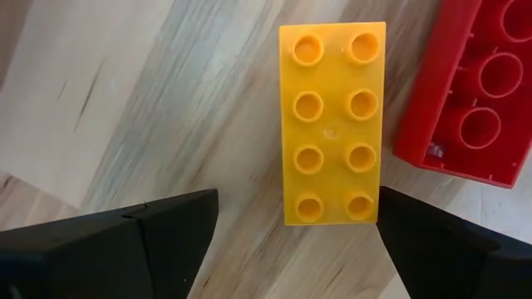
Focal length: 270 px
end effector aim correction toward the yellow block: 9 mm to the right and 35 mm up.
